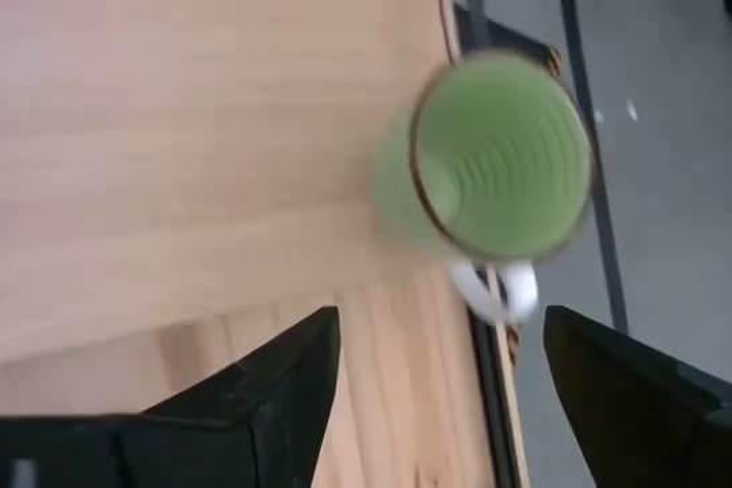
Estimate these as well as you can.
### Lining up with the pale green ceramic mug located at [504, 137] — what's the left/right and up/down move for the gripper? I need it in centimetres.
right: 3.6, up: 3.0

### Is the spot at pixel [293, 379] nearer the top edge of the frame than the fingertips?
no

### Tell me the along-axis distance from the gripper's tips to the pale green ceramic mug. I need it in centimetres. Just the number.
11.9

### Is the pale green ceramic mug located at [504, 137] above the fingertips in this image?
yes

